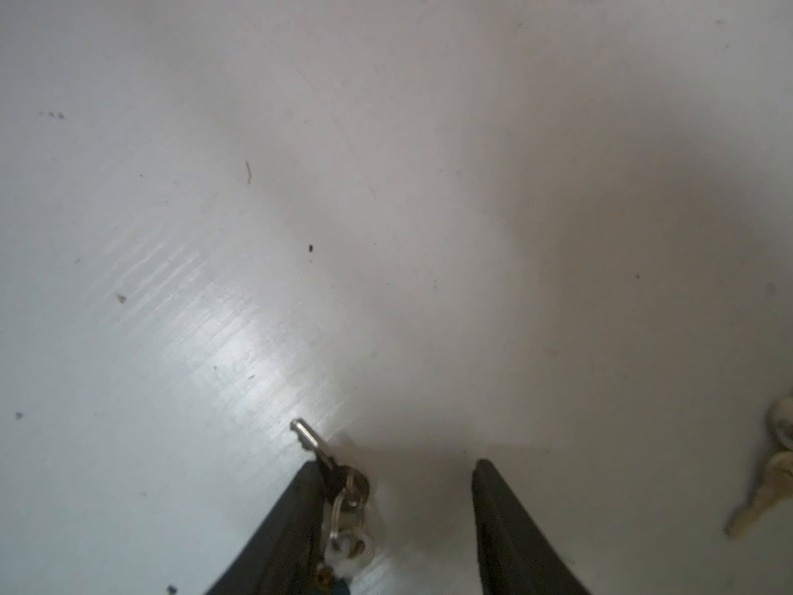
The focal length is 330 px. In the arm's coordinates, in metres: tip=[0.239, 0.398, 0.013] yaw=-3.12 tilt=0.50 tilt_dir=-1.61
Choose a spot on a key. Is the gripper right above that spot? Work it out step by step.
Key: at (780, 486)
Spot straight below the gripper: (393, 470)
Offset right in the picture ≈ 0.116 m
Offset up in the picture ≈ -0.006 m
Picture right, in the arm's axes = (cos(yaw), sin(yaw)) = (cos(-3.12), sin(-3.12)) = (-1.000, -0.022)
Picture up, in the arm's axes = (-sin(yaw), cos(yaw)) = (0.022, -1.000)
Move = offset right × picture right + offset up × picture up = 0.116 × (-1.000, -0.022) + (-0.006) × (0.022, -1.000) = (-0.116, 0.003) m
Target = tip + move = (0.239, 0.398) + (-0.116, 0.003) = (0.123, 0.401) m
Distance to move = √((-0.116)² + 0.003²) = 0.116 m
Lined up (within 0.02 m)? 0.116 ≥ 0.02, so no
